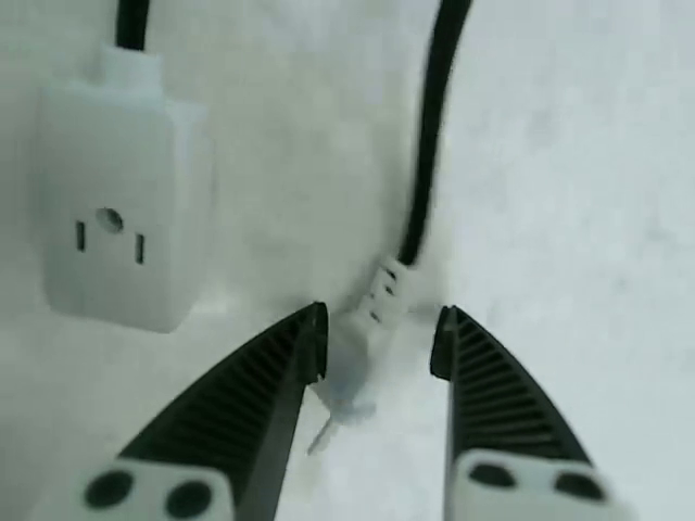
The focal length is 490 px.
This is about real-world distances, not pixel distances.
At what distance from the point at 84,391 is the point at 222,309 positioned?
1.80 inches

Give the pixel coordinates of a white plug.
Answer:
(371, 302)

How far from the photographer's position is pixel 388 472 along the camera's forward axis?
0.140 m

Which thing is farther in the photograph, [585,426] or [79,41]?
[585,426]

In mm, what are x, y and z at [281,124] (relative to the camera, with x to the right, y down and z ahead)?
(-15, -27, 98)

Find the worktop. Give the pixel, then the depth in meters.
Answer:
[565,164], 0.101 meters

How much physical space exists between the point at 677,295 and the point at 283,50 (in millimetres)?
102

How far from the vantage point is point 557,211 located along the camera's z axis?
0.345 feet

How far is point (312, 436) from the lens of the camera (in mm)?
134

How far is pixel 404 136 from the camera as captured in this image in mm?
99

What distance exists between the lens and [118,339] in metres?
0.121

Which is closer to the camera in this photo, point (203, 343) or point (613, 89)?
point (613, 89)

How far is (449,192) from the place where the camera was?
104mm

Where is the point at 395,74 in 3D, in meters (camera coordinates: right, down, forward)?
(0.007, -0.035, 0.092)

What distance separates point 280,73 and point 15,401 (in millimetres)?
110

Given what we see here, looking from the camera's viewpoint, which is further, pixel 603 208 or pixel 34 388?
pixel 34 388

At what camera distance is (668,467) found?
0.452 ft

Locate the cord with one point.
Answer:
(429, 141)

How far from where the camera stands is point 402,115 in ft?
0.318
